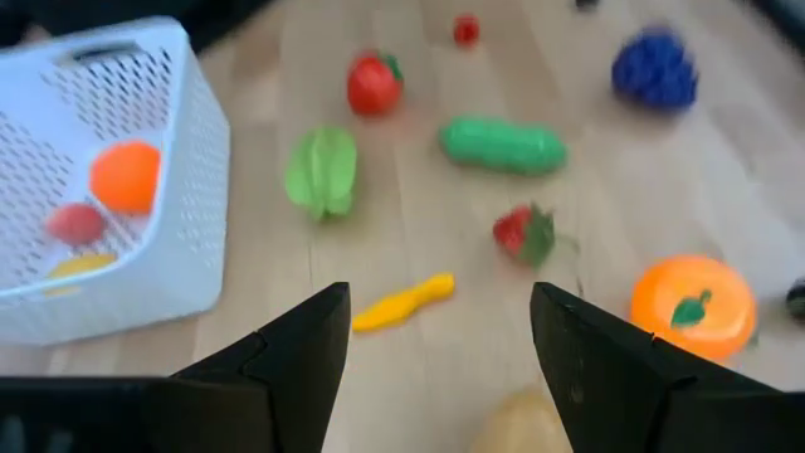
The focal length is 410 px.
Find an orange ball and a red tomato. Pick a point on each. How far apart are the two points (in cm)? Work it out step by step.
Orange ball: pixel (123, 170), depth ≈ 27.9 cm
Red tomato: pixel (375, 77), depth ≈ 30.3 cm
Difference across the image ≈ 18.7 cm
Depth difference = 30.3 - 27.9 = 2.4 cm
Straight-line distance = √(difference across the image² + depth difference²) = √(18.7² + 2.4²) = 18.9 cm
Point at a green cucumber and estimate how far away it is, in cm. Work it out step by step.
Pixel: (487, 142)
Edges: (439, 136), (566, 154)
Apparent size = √((566 - 439)² + (154 - 136)²) = 128 px
Actual size ≈ 8.7 cm
Distance = focal length × actual size / apparent size = 410 × 8.7 / 128 = 27.9 cm
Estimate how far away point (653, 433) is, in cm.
6.1
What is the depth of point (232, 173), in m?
0.317
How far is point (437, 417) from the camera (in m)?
0.215
